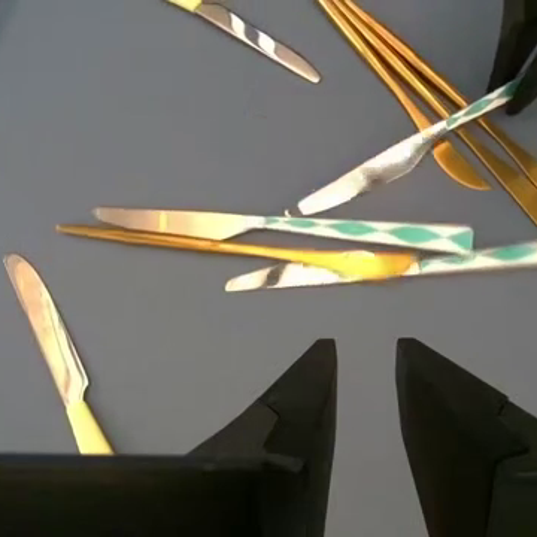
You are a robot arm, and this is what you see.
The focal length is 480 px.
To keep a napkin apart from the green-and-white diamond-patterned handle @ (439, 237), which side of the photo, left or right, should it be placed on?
Left.
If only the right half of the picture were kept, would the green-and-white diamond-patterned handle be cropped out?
No.
